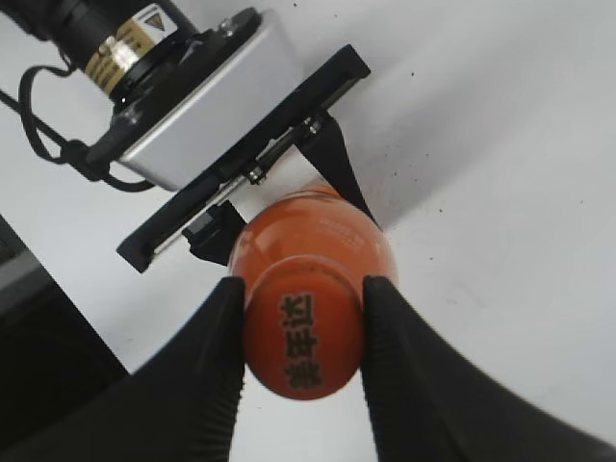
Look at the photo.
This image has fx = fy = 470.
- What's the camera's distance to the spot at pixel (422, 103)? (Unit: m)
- 0.331 m.
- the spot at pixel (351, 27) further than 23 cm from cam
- Yes.
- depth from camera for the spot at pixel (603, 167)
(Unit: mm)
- 326 mm.
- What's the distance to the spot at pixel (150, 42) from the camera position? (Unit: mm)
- 203 mm.
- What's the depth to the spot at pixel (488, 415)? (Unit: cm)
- 6.5 cm.
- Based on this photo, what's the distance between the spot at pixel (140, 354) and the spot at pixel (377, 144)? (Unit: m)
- 0.230 m.
